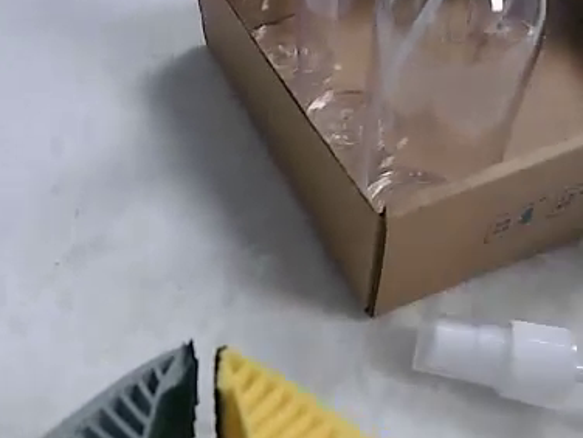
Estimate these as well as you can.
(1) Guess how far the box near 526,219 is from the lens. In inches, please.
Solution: 8.3
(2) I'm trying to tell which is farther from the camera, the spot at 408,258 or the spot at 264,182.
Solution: spot at 264,182
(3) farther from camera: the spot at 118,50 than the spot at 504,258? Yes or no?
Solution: Yes.
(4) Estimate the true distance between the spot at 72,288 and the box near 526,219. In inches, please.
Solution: 5.7
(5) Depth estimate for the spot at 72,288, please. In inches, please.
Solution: 9.0
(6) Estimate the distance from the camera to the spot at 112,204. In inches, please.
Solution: 9.8
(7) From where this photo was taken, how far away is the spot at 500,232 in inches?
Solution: 8.3
